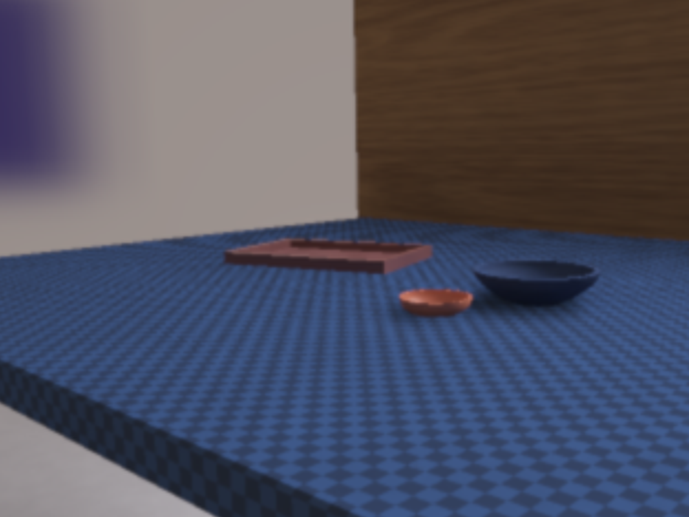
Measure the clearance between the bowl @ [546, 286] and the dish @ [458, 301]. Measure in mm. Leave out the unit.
17
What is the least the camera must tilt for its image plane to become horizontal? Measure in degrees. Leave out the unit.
82
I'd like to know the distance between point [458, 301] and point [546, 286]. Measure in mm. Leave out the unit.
68
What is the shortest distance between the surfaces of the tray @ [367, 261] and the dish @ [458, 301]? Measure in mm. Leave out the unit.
153
